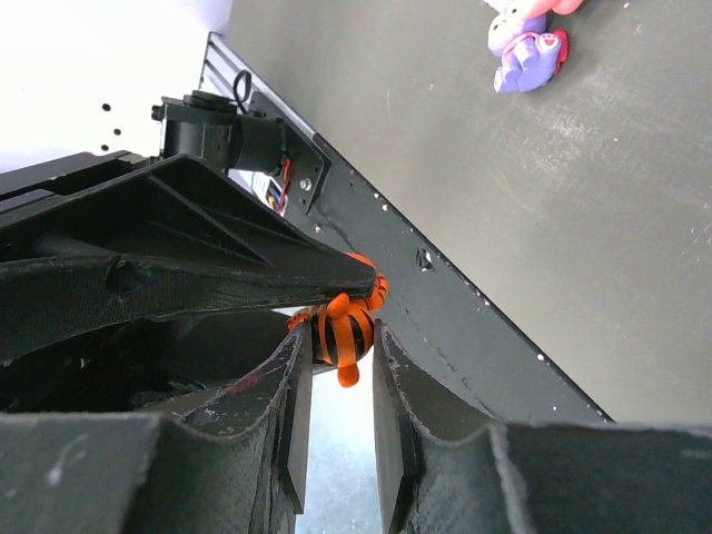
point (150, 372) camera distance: 134 mm
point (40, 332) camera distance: 92 mm
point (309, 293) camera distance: 136 mm
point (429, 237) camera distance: 361 mm
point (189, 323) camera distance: 155 mm
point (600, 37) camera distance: 251 mm
